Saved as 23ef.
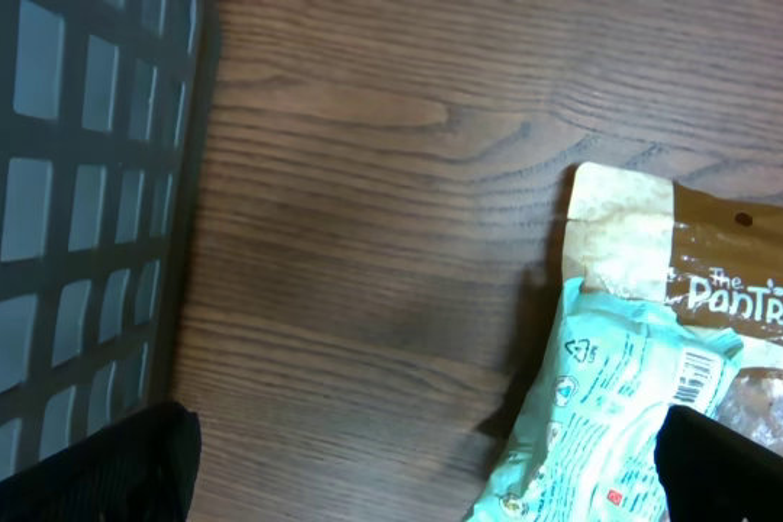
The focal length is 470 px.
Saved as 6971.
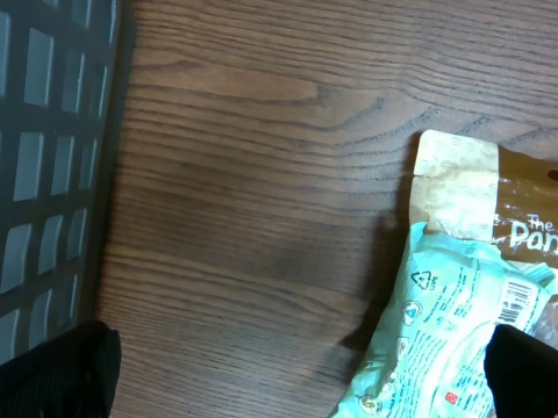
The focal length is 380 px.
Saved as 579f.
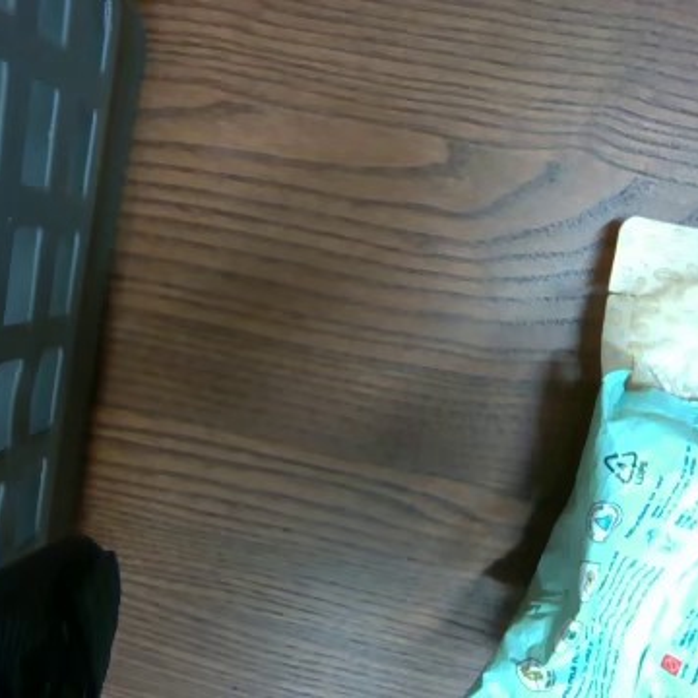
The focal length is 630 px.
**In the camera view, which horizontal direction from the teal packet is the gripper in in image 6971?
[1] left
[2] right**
[1] left

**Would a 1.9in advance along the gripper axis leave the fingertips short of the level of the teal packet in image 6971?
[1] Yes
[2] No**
[1] Yes

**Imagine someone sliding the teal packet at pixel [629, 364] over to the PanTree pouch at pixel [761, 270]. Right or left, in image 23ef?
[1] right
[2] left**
[1] right

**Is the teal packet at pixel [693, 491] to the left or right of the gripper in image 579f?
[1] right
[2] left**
[1] right

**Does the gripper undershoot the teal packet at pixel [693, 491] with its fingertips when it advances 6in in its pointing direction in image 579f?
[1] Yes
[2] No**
[2] No

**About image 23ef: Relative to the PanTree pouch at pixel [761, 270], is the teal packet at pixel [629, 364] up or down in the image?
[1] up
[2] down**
[2] down

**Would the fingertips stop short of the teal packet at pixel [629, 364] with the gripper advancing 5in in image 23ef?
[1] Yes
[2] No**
[2] No

